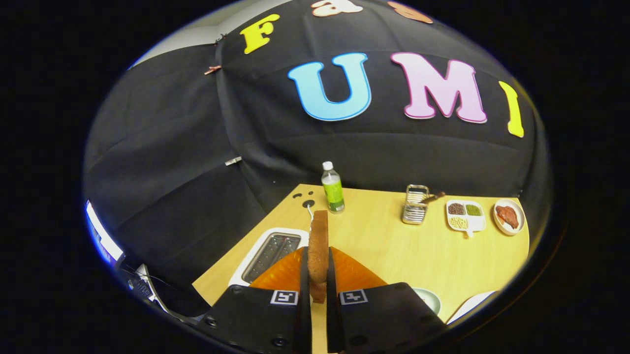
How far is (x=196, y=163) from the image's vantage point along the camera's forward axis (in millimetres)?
601

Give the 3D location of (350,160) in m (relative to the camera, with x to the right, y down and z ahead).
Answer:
(0.131, -0.112, 0.671)

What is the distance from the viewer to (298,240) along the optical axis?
0.955 feet

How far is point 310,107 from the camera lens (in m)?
0.60

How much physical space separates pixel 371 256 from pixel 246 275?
1.018 ft

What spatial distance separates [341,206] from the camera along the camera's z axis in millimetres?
570

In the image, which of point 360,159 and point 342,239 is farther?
point 360,159

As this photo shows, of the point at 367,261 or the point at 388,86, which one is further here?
the point at 388,86

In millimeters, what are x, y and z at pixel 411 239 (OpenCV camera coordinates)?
(265, 187, 388)

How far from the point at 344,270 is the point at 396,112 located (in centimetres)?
58.4

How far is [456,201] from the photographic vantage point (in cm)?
43.3

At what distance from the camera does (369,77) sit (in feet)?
1.43

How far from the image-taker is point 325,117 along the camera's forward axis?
1.975ft

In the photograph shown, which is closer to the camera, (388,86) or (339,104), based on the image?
(388,86)

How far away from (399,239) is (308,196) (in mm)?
450

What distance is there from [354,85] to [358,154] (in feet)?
1.06

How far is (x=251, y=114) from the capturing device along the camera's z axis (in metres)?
0.71

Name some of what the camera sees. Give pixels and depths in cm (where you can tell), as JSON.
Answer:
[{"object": "wire rack", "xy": [415, 205]}, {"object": "white divided tray", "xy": [465, 216]}, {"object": "small plate", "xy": [509, 216]}, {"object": "green-labelled plastic bottle", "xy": [332, 188], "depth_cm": 52.6}, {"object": "pale wooden worktop", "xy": [394, 246], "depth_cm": 38.6}, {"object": "white slotted toaster", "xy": [269, 255], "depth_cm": 26.3}]
